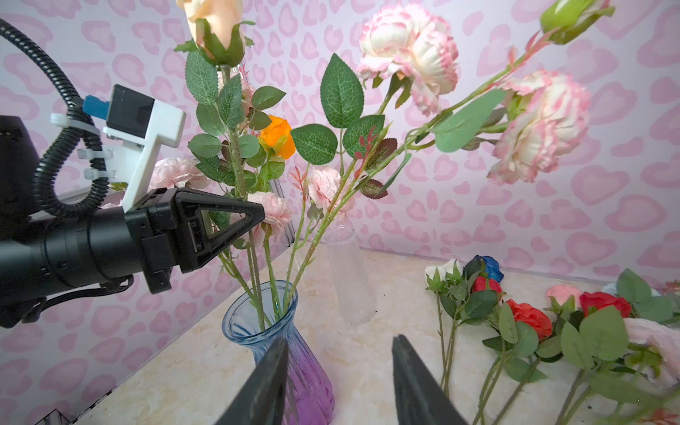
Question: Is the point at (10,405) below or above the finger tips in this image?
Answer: below

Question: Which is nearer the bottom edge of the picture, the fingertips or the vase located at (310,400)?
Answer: the vase located at (310,400)

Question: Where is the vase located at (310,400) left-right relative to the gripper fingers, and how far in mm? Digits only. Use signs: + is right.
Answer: -37

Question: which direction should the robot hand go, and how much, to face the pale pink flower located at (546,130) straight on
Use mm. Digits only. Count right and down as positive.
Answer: (+130, -65)

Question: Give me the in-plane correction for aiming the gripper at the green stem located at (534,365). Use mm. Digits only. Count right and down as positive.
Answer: (+311, +277)

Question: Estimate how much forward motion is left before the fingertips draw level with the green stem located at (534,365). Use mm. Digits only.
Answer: 166

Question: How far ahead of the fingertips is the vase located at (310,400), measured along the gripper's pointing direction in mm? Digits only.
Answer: 133

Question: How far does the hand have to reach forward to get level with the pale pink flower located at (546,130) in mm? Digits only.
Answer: 88

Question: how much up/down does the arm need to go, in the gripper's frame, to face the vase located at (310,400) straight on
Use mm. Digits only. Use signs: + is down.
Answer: +296

